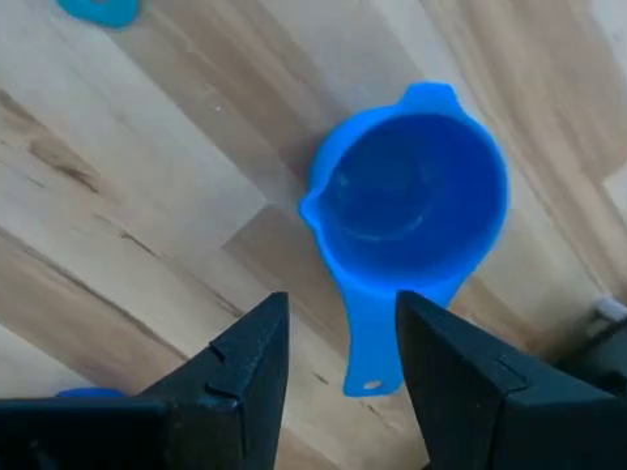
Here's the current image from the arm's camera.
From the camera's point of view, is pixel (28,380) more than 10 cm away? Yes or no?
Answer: Yes
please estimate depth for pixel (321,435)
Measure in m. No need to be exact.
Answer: 0.25 m
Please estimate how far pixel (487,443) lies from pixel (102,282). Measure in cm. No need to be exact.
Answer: 18 cm
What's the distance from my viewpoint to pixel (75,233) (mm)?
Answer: 187 mm
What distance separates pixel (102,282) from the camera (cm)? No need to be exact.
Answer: 20 cm
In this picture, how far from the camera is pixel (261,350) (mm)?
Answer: 71 mm
